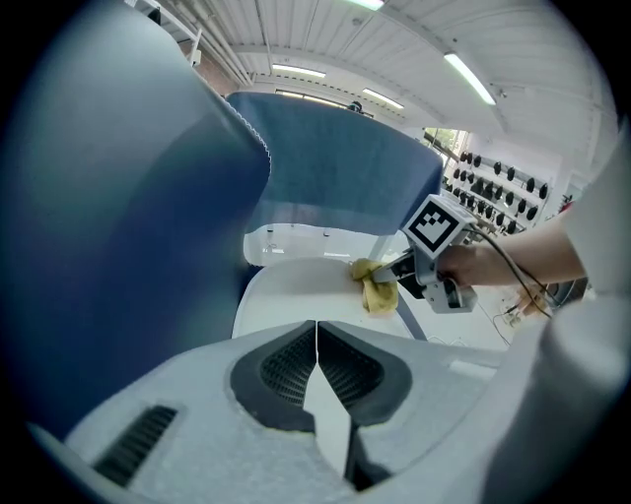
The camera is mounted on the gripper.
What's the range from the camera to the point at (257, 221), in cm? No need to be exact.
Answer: The point at (257, 221) sits about 38 cm away.
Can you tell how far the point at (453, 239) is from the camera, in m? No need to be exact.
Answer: Roughly 0.15 m from the viewpoint.
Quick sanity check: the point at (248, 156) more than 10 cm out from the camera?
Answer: yes
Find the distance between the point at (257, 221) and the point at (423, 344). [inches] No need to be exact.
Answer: About 16 in.
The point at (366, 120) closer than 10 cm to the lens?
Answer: no
